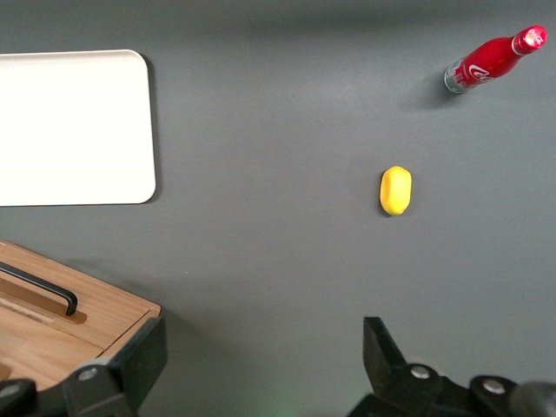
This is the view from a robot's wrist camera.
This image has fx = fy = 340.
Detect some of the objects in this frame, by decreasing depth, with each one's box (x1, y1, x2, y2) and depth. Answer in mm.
white rectangular tray: [0, 50, 156, 206], 585 mm
yellow oval object: [380, 166, 412, 215], 549 mm
red bottle: [444, 25, 547, 93], 434 mm
wooden box: [0, 241, 160, 390], 423 mm

